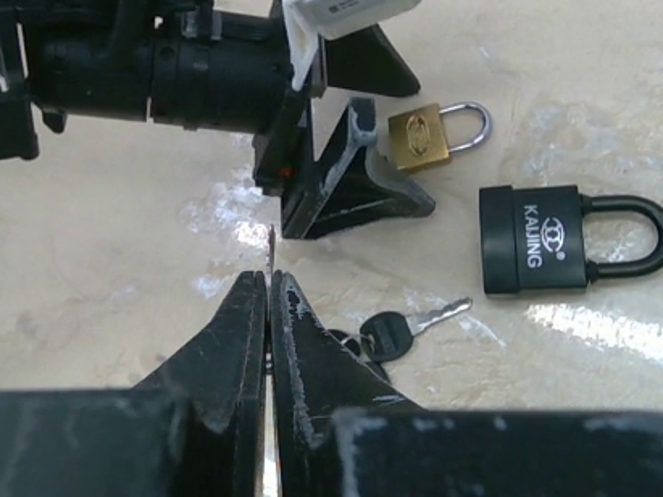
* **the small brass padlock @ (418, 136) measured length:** 0.06 m.
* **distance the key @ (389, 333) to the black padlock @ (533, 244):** 0.09 m.
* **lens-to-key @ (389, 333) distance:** 0.35 m.
